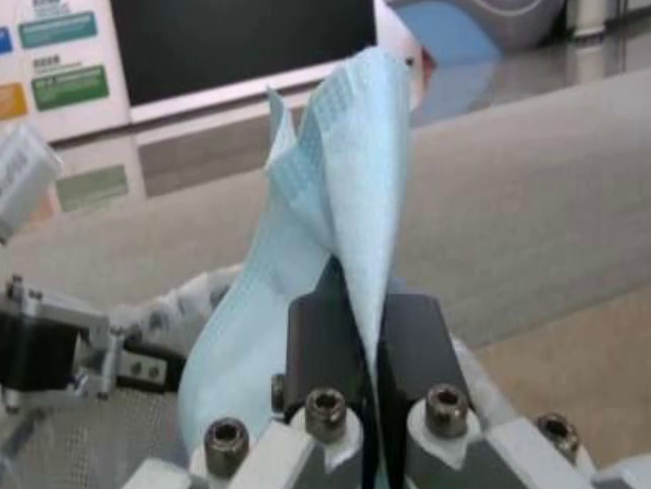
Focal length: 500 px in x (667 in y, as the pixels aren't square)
Q: Of the spot at (114,338) and the spot at (464,150), which lies nearer to the camera?
A: Pretty sure it's the spot at (114,338).
Q: What is the distance between the spot at (464,150) and the spot at (114,338), measured point to point?
A: Just about 2.2 m.
Q: Estimate how far from the lens the spot at (504,289) is.
A: Depth: 1.1 m.
Q: Estimate the camera's range to the spot at (616,140).
A: The camera is 2.1 m from the spot at (616,140).
Q: dist the spot at (539,104) to the spot at (588,115)?
A: 0.5 m or so.
Q: Say the depth of the spot at (508,322).
A: That's 1.0 m.
Q: So how far away from us is the spot at (588,115) in this picture?
A: I'd estimate 2.5 m.
